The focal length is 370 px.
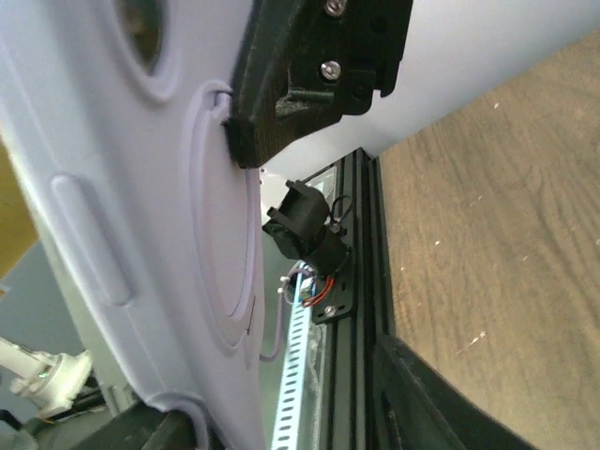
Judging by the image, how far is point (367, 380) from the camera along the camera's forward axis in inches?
15.93

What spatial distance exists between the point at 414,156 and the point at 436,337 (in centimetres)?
33.6

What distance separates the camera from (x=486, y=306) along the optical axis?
36.9 cm

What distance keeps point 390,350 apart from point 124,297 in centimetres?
6.0

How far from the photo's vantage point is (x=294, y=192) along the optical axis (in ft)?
1.56

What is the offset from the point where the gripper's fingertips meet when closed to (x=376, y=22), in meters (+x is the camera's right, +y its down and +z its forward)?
(0.028, -0.111, 0.041)

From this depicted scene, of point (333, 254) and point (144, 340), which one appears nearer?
point (144, 340)

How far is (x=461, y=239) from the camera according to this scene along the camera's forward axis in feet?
1.45

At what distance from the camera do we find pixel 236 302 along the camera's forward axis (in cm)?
8.5

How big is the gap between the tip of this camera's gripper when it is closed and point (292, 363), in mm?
427

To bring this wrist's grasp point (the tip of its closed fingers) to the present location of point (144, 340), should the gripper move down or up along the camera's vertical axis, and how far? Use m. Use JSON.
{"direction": "up", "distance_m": 0.017}

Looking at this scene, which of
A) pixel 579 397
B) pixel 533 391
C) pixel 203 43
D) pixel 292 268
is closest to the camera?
pixel 203 43

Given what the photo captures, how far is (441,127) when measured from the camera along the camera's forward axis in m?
0.62

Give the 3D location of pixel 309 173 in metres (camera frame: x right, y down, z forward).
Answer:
(0.026, -0.116, 0.834)

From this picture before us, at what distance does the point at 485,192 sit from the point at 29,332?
3.895 feet

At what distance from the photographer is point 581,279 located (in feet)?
1.07

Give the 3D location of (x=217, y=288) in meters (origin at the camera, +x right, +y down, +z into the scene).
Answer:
(-0.015, 0.012, 0.069)

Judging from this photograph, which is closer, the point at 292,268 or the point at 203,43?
the point at 203,43

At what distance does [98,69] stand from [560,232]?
0.43 meters

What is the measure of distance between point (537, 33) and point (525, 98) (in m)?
0.15

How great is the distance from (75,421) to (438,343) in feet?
2.87

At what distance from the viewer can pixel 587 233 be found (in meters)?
0.35

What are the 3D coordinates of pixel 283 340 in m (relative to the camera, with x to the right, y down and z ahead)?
(-0.022, 0.170, 0.538)

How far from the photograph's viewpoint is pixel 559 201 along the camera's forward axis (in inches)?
15.28

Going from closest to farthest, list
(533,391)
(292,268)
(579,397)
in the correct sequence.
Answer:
1. (579,397)
2. (533,391)
3. (292,268)

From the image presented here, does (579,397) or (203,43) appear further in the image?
(579,397)

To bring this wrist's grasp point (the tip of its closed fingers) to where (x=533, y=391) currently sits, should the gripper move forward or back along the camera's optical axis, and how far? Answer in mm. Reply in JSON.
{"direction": "forward", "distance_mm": 201}
